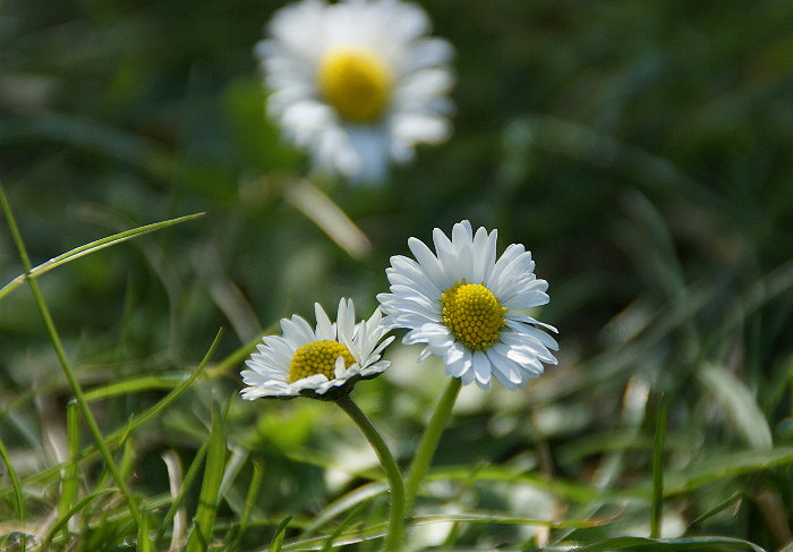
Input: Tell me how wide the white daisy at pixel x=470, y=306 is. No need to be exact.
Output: 0.02 m
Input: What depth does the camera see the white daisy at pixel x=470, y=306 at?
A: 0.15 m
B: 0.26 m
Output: A
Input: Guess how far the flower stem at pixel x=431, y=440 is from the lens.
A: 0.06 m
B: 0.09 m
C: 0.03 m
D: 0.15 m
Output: D
